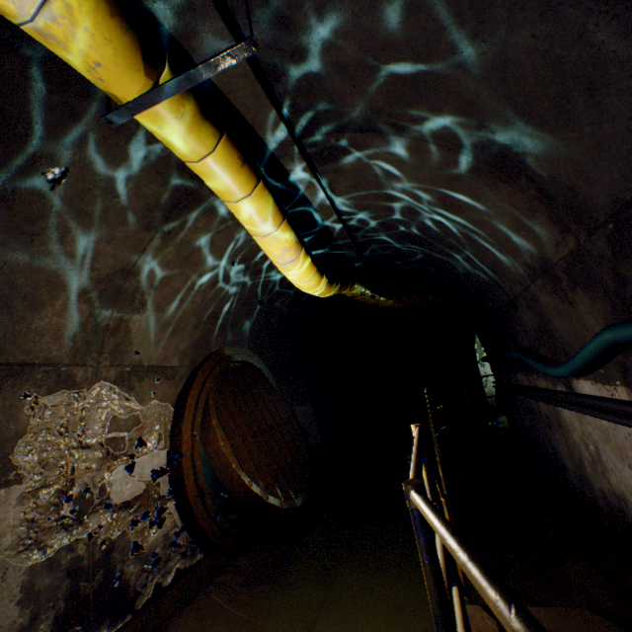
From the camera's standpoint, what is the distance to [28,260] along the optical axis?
258cm

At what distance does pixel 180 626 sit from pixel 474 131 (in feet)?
17.5

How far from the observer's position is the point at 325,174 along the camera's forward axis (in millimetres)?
3445

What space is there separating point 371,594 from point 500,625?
259 centimetres

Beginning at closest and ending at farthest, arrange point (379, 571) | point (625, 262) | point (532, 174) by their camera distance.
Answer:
point (625, 262) → point (532, 174) → point (379, 571)

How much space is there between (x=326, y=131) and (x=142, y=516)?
298 centimetres

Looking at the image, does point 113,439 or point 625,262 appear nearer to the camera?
point 625,262

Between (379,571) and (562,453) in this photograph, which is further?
(379,571)

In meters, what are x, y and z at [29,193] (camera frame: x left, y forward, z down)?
(2.15, 2.37, -0.92)

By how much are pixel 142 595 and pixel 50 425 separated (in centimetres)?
210

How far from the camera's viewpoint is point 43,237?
2602 millimetres

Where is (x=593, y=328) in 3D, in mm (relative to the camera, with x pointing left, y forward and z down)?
(-2038, 2316, 90)

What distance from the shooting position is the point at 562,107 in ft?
5.15

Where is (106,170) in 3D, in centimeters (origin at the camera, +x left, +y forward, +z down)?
(174, 262, -121)

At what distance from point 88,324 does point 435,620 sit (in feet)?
11.7

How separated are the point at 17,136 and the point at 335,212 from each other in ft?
9.78

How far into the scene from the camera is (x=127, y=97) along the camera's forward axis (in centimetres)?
181

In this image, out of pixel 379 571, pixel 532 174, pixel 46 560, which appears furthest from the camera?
pixel 379 571

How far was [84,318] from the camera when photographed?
3.13 m

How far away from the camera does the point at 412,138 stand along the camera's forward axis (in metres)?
2.58

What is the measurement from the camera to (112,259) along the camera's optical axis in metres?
3.16

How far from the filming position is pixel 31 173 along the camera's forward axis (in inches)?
90.9

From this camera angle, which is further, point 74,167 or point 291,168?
point 291,168
